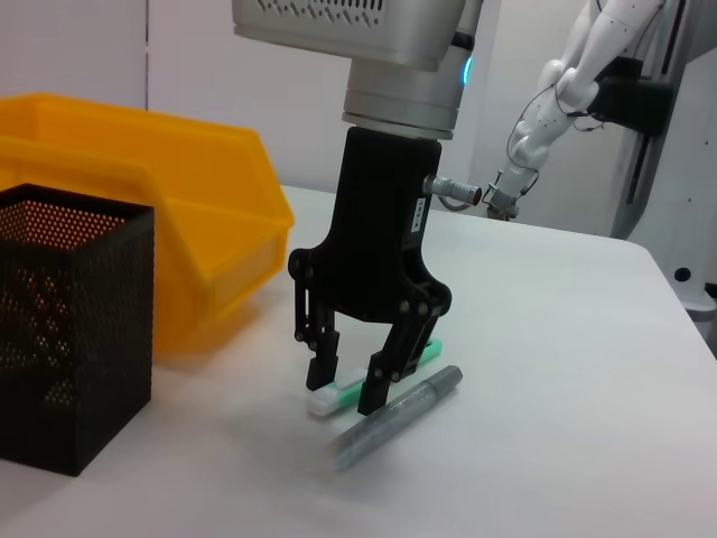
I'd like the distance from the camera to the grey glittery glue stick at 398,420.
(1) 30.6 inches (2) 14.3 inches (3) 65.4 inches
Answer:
2
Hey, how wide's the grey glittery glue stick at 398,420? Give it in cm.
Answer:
1.6 centimetres
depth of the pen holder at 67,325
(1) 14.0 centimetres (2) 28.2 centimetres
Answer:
2
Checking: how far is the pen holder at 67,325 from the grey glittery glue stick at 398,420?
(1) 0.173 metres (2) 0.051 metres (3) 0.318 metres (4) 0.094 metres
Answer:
1
